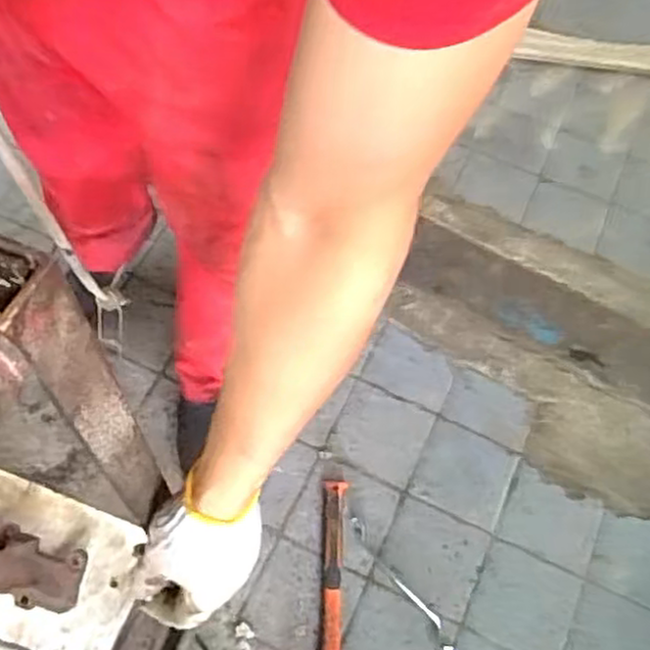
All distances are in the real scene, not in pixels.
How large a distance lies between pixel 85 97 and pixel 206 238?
208mm

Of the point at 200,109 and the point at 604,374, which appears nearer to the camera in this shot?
the point at 200,109

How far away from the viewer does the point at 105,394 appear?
1.321 feet

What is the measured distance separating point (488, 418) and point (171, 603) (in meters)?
0.808

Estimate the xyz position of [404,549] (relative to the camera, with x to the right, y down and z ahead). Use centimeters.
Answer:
(12.6, 35.5, 113.1)

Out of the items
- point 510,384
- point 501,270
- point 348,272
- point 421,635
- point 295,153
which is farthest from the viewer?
point 501,270

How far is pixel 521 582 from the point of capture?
1130 millimetres

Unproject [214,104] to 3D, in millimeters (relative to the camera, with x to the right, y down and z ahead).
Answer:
(-93, -185, 613)

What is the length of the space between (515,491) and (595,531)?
13.8 cm

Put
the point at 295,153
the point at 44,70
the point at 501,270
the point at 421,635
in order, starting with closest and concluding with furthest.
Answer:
the point at 295,153
the point at 44,70
the point at 421,635
the point at 501,270

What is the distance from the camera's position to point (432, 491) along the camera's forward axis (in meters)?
1.178

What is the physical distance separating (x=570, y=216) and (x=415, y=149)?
1304 millimetres

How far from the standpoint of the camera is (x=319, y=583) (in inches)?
43.40

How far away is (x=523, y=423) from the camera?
4.182 ft

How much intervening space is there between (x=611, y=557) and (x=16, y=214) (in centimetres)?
127.5

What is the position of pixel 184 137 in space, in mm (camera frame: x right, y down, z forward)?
(-123, -164, 637)

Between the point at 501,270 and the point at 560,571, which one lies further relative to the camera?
the point at 501,270

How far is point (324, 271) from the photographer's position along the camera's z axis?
0.377m

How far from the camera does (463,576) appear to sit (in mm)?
1125

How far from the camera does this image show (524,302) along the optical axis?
1374 mm

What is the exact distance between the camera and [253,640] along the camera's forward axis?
105.0cm

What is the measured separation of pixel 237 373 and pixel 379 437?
2.659 feet

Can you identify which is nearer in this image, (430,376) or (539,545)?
(539,545)
